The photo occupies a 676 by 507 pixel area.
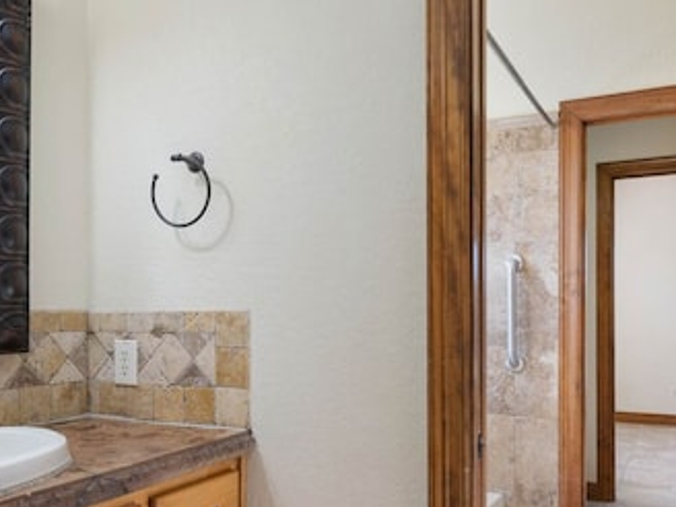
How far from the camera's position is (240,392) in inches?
61.2

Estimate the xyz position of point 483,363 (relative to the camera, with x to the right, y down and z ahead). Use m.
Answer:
(0.30, 0.23, 1.36)

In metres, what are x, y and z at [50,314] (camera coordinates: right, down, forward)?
(-0.76, 0.16, 1.68)

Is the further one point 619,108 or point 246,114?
point 619,108

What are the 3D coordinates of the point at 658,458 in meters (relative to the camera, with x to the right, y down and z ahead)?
(2.51, 1.62, 5.10)

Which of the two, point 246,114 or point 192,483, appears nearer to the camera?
point 192,483

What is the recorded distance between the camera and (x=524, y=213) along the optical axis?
2888 millimetres

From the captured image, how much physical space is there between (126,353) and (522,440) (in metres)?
1.84

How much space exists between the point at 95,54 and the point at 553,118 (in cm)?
192

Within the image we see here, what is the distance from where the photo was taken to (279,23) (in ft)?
5.17

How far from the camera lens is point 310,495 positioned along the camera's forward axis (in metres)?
1.46

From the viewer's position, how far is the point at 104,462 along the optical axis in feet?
3.95

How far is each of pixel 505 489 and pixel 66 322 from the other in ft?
6.66

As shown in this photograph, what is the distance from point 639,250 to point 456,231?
6.14m

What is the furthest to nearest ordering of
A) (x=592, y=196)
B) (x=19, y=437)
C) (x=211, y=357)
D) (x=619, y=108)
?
1. (x=592, y=196)
2. (x=619, y=108)
3. (x=211, y=357)
4. (x=19, y=437)

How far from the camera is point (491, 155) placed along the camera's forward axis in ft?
9.80

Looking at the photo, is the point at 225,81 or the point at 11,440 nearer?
the point at 11,440

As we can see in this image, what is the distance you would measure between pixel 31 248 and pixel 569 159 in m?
2.16

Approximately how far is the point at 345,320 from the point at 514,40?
2091 millimetres

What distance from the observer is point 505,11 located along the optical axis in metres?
3.09

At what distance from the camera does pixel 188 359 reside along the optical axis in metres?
1.62

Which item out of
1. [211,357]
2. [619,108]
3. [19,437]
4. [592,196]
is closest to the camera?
[19,437]

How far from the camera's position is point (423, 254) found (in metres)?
1.38
